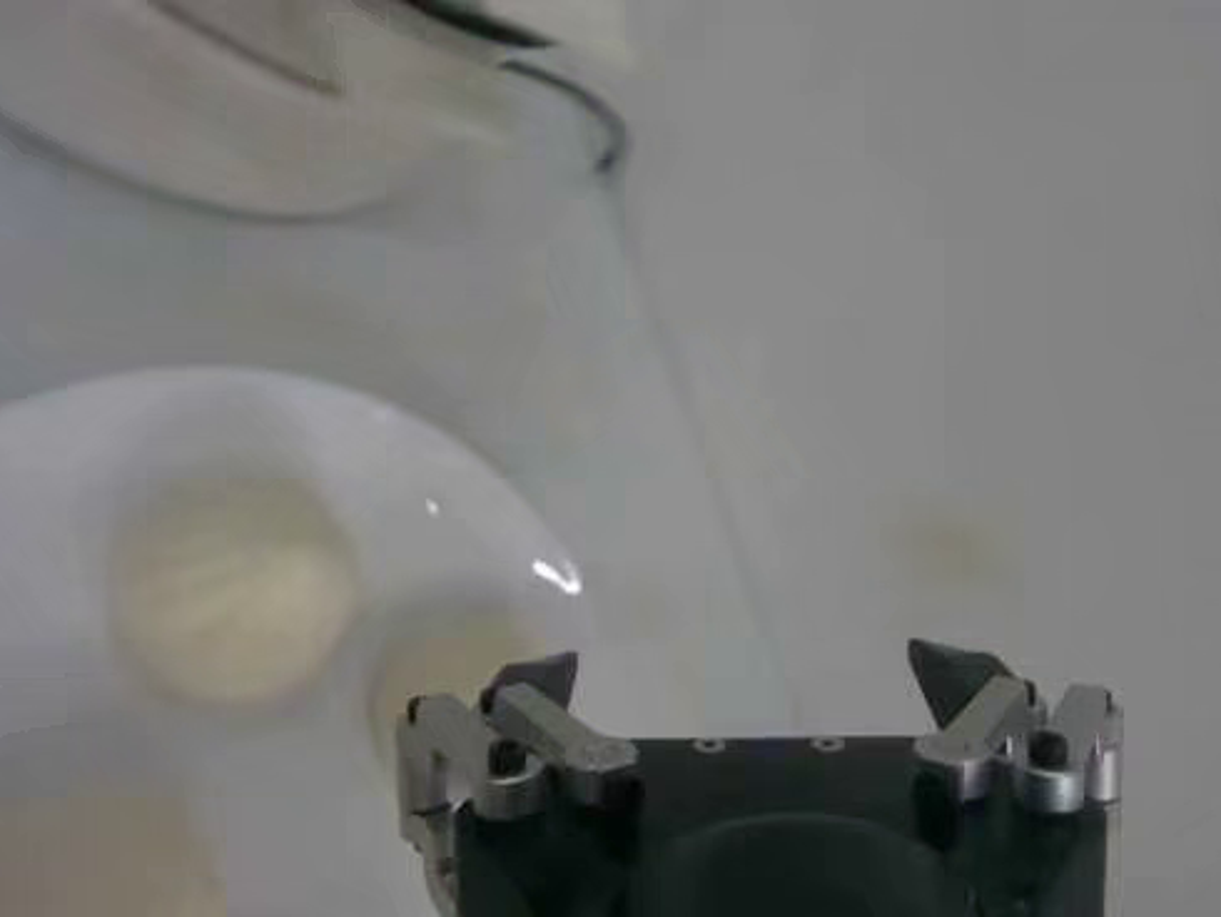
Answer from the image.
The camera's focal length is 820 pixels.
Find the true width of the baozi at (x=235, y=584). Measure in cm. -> approximately 8.5 cm
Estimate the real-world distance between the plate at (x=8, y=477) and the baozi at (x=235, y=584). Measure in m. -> approximately 0.077 m
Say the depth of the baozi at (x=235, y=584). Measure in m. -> approximately 0.301 m
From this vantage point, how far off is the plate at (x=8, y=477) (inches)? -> approximately 9.8 in
